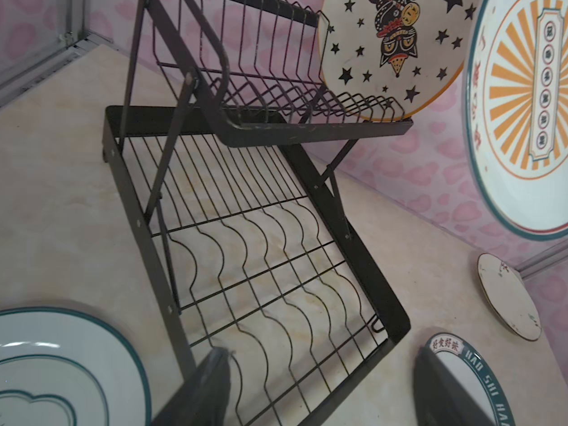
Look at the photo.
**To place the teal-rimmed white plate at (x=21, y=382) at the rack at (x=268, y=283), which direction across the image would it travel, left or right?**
Right.

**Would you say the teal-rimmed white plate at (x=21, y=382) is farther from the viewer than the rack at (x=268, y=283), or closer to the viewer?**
Closer.

